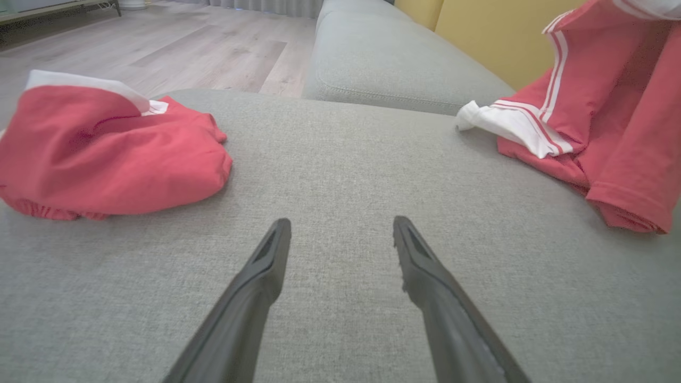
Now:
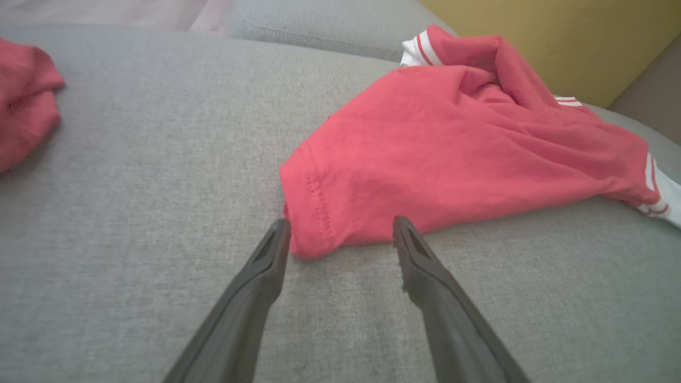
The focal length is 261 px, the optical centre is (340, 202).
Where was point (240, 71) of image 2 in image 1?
[336, 130]
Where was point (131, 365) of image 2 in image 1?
[300, 313]
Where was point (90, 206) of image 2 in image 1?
[263, 219]
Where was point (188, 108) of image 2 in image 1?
[307, 158]
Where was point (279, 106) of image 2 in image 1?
[367, 157]
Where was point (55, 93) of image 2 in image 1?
[223, 145]
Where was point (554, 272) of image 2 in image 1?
[590, 291]
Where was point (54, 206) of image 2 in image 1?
[241, 218]
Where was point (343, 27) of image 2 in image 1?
[403, 85]
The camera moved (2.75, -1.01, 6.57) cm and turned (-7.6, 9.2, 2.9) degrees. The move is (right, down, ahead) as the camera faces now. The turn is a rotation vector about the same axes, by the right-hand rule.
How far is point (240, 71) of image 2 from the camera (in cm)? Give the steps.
In image 1: (336, 130)
Lens distortion: small
Corrected for the turn = (336, 130) rotated by (7.6, -9.2, -2.9) degrees = (288, 91)
Parallax in x = 288 - 240 = 48 px
Pixels from centre = 288 - 340 = -52 px
Depth = (focal length * move right - pixels from centre * move ahead) / parallax = (261 * 2.75 - (-52) * 6.57) / 48 = (717.75 - (-341.64)) / 48 = 1059.39 / 48 = 22.1 cm
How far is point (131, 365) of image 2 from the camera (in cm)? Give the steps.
In image 1: (300, 313)
Lens distortion: too large to triangulate
Depth ~ 8.5 cm
